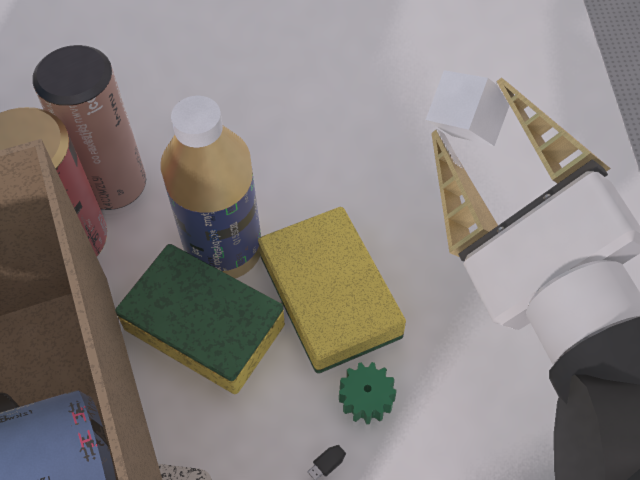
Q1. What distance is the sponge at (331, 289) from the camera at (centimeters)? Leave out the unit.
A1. 60.6

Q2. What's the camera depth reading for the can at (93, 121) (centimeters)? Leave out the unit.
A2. 58.1

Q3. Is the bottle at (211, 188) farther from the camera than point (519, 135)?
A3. No.

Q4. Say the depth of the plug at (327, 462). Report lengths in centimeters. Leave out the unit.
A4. 56.3

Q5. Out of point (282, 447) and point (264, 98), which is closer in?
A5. point (282, 447)

